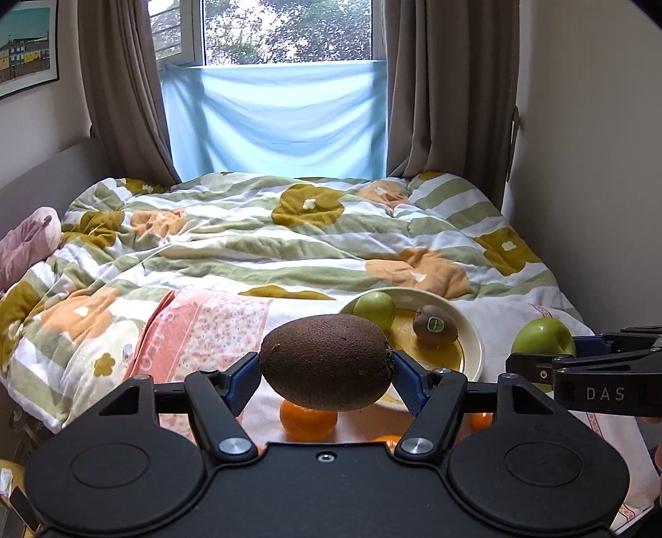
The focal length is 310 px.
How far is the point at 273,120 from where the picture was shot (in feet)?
4.530

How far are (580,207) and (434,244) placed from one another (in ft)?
1.956

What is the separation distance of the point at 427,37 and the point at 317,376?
4.369ft

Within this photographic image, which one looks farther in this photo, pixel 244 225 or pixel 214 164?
pixel 214 164

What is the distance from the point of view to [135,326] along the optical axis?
67.6cm

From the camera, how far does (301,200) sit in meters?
1.066

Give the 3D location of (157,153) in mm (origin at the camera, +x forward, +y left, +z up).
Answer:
(1300, 865, 683)

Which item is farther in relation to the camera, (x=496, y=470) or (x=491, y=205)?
(x=491, y=205)

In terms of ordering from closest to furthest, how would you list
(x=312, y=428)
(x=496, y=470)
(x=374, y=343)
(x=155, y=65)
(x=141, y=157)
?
(x=496, y=470) < (x=374, y=343) < (x=312, y=428) < (x=155, y=65) < (x=141, y=157)

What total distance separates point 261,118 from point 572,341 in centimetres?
158.6

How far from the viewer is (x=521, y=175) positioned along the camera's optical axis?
1.142m

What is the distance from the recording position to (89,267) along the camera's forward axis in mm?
800

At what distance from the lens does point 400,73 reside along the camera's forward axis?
1019 millimetres

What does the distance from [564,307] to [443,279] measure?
35.3 centimetres

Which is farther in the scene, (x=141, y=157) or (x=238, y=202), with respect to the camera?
(x=141, y=157)

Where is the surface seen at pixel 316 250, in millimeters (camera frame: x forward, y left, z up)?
(893, 27, 107)

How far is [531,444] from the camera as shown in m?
0.053

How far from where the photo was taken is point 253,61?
1.203 metres

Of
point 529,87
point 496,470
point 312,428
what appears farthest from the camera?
point 529,87

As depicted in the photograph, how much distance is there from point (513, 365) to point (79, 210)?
1472 mm

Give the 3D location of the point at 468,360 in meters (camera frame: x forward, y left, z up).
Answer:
(0.354, -0.179, -0.093)

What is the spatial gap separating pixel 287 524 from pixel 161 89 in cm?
172.0

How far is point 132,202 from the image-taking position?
1.106m
